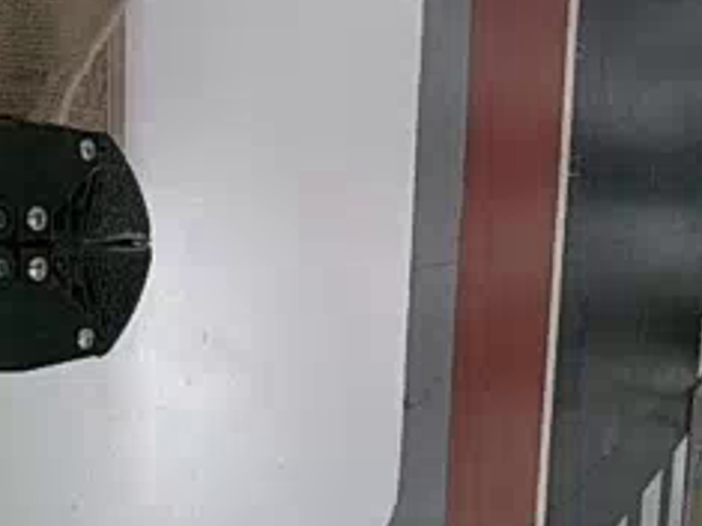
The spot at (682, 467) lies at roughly 5.54 meters from the camera.
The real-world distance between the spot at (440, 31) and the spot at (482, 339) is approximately 1.10 meters.
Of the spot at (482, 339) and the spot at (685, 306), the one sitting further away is the spot at (685, 306).
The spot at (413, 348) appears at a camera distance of 1.98 meters.
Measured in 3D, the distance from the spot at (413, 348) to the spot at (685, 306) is 4.01 meters.
